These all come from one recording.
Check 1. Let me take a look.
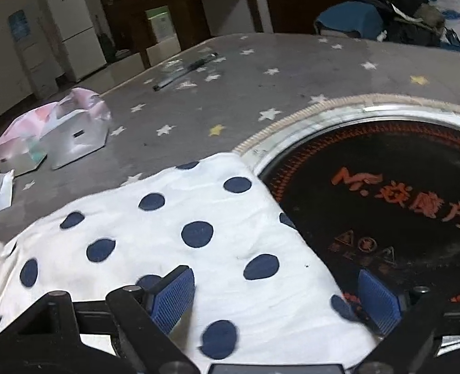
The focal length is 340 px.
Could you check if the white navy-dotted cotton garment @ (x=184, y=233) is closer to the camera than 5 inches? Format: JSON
{"estimate": false}
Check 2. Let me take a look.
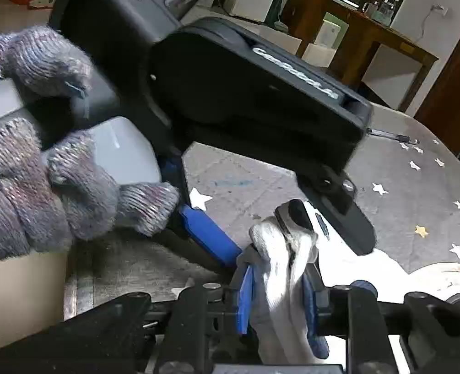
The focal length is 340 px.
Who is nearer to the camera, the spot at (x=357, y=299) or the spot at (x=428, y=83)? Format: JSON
{"estimate": "spot at (x=357, y=299)"}
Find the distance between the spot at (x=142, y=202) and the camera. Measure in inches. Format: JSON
{"estimate_in": 5.3}
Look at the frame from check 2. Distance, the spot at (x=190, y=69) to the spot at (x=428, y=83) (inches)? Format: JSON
{"estimate_in": 115.3}
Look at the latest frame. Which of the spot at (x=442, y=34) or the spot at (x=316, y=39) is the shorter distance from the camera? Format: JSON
{"estimate": "spot at (x=442, y=34)"}
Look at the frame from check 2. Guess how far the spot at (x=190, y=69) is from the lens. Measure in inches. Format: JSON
{"estimate_in": 4.7}
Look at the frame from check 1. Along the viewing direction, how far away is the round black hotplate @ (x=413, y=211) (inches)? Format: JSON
{"estimate_in": 8.6}
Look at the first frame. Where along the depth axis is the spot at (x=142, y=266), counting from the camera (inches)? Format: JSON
{"estimate_in": 6.9}
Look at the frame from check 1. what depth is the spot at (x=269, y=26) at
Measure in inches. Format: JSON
{"estimate_in": 105.9}
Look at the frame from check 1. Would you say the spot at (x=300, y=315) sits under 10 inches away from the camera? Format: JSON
{"estimate": true}
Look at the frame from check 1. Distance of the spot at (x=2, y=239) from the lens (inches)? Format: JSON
{"estimate_in": 13.3}
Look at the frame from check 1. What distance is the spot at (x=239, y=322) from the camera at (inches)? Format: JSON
{"estimate_in": 5.5}
